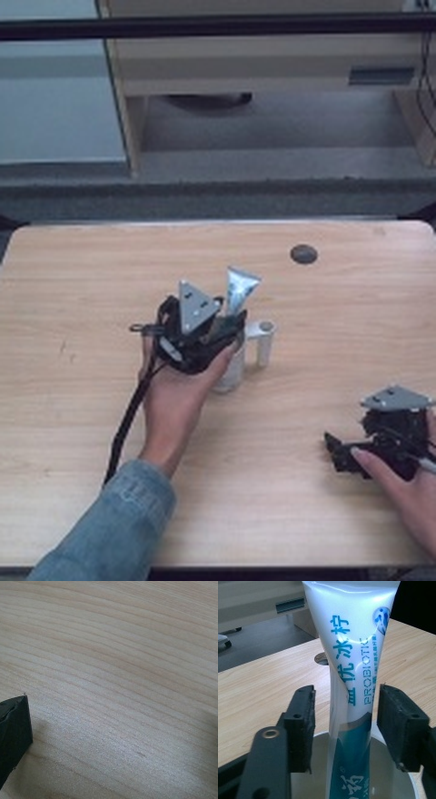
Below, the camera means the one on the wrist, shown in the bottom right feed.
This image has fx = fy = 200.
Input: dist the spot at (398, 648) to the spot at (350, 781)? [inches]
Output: Roughly 14.1in
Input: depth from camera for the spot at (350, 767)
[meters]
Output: Roughly 0.090m
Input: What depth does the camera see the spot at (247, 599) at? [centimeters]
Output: Roughly 116.7cm
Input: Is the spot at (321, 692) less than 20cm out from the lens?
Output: No
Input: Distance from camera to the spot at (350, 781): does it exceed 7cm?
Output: Yes
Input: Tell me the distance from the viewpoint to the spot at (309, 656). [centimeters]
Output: Roughly 39.3cm
